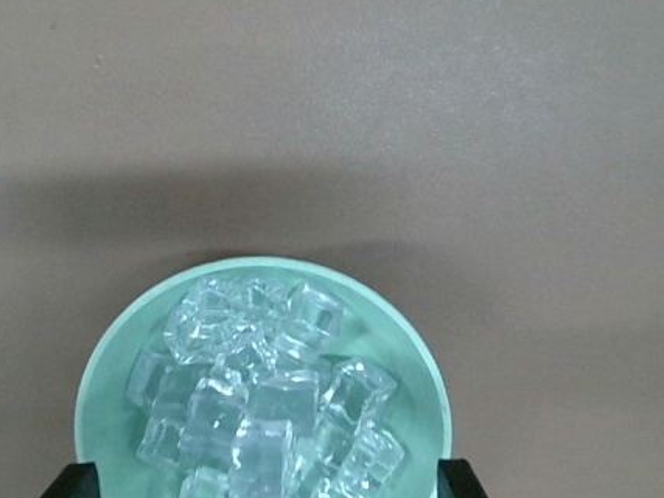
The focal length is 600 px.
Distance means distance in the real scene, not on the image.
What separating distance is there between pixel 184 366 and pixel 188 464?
0.042 meters

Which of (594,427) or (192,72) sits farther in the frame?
(594,427)

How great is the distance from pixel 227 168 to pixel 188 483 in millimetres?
131

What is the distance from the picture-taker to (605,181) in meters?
0.254

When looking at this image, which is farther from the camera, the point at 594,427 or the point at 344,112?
the point at 594,427

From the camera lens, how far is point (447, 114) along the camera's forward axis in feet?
0.810

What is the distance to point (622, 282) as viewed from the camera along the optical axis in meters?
0.262

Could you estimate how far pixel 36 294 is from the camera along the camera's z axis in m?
0.254

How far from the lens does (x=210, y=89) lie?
242mm

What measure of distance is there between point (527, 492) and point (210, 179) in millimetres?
201

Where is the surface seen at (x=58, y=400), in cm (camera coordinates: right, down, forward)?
(-12.2, 6.8, 26.3)

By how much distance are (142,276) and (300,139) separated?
0.292ft

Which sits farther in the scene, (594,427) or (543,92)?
(594,427)

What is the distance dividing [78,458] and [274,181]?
0.129m

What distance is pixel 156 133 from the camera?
0.244 meters

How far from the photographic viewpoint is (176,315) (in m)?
0.231

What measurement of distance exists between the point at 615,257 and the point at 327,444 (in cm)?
14.5

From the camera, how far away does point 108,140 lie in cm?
24.4

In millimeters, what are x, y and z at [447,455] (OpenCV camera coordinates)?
(40, 73, 212)

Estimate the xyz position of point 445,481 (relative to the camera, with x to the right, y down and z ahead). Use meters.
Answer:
(0.026, 0.053, 0.137)

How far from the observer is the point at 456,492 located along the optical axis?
131mm
